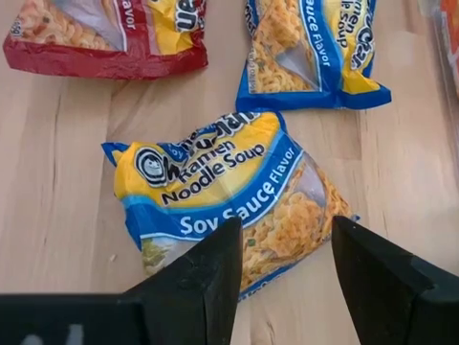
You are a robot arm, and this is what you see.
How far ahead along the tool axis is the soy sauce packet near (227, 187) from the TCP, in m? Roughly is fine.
0.05 metres
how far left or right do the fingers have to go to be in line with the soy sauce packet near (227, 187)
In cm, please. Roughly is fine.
Left: 3 centimetres
